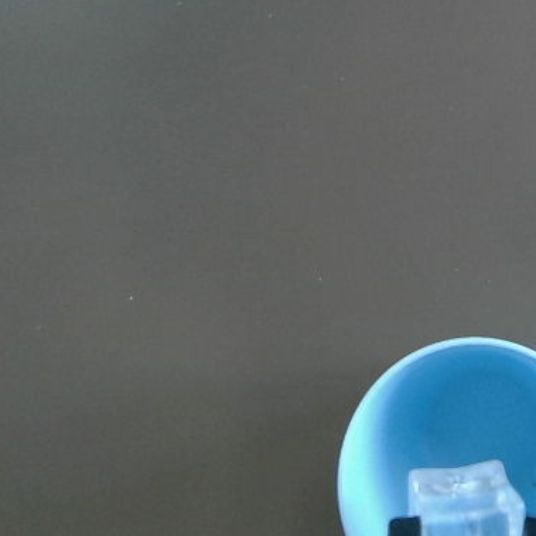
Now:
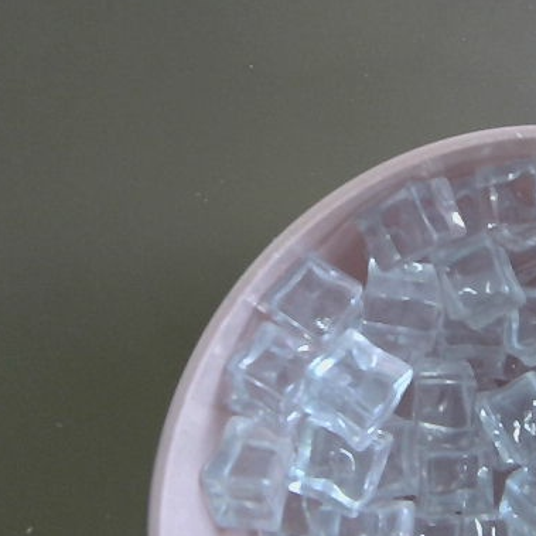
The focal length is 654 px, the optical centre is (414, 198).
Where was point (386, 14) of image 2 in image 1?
out of view
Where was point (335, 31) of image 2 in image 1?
out of view
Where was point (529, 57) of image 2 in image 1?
out of view
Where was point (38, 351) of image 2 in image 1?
out of view
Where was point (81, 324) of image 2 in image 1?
out of view
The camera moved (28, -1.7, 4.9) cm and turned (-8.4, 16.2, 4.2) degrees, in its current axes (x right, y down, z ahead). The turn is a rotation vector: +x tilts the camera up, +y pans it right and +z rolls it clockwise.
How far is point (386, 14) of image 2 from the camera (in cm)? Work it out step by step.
Match in image 1: out of view, so can't triangulate
Depth: about 26.5 cm
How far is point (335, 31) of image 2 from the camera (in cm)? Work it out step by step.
Match in image 1: out of view, so can't triangulate
Depth: about 26.2 cm
